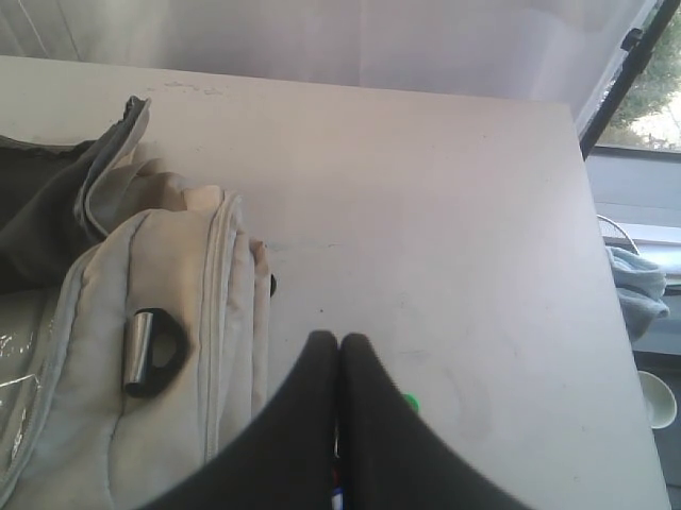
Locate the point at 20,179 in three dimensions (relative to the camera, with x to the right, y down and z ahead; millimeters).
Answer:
(-284, -48, 473)

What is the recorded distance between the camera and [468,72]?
0.717 metres

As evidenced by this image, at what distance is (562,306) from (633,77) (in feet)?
1.368

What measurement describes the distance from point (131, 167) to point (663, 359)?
51.73 inches

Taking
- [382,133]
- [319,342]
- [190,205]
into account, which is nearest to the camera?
[319,342]

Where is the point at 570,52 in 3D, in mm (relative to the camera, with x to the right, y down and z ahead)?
(299, -232, 682)

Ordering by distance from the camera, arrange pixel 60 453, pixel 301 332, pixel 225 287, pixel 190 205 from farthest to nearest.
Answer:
pixel 301 332 > pixel 190 205 > pixel 225 287 > pixel 60 453

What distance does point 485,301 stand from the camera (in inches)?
19.07

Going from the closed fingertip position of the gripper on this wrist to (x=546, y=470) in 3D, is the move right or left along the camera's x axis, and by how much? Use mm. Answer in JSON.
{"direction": "right", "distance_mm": 157}

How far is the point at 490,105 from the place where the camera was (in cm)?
64.4

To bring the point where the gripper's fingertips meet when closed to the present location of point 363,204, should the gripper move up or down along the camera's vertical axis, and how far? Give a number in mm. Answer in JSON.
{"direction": "up", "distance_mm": 61}

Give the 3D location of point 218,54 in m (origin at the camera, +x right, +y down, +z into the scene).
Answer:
(-0.161, -0.238, 0.704)

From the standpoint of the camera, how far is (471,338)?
46.2 cm

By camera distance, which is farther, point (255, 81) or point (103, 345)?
point (255, 81)

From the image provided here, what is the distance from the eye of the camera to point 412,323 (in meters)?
0.470

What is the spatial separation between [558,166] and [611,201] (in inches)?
40.81

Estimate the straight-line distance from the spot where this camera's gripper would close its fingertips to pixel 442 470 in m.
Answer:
0.053

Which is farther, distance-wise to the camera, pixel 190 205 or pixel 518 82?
pixel 518 82

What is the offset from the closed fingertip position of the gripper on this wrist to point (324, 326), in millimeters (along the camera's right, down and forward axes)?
(-13, 52, 346)

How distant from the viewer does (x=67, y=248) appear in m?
0.359

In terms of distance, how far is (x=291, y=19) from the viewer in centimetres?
66.1

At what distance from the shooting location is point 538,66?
70.3cm

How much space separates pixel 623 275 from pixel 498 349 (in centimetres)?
88.9

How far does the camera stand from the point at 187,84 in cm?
64.8

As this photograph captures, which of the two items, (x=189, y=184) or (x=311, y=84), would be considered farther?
(x=311, y=84)
